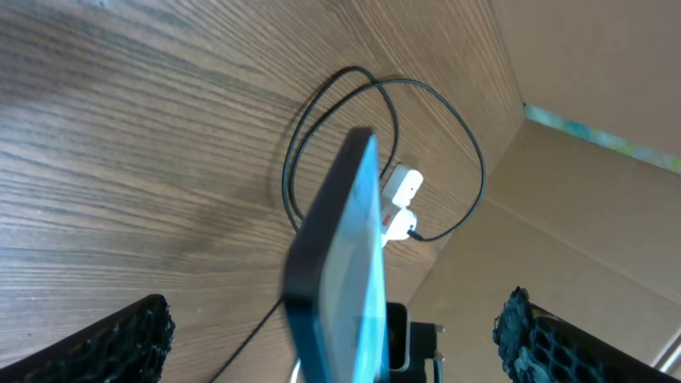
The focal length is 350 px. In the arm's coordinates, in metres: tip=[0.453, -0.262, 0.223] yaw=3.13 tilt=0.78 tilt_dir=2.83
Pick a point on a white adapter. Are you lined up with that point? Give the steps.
White adapter: at (398, 217)
Spot straight below the gripper: (101, 84)
Gap right in the picture ≈ 0.281 m
Gap up in the picture ≈ -0.253 m
Picture right, in the arm's axes = (cos(yaw), sin(yaw)) = (cos(3.13), sin(3.13)) = (-1.000, 0.012)
Picture up, in the arm's axes = (-sin(yaw), cos(yaw)) = (-0.012, -1.000)
Move = gap right × picture right + gap up × picture up = 0.281 × (-1.000, 0.012) + (-0.253) × (-0.012, -1.000) = (-0.278, 0.256) m
New position = tip + move = (0.453, -0.262) + (-0.278, 0.256) = (0.175, -0.006) m
Distance to move = √((-0.278)² + 0.256²) = 0.378 m
Lined up (within 0.02 m)? 0.378 ≥ 0.02, so no
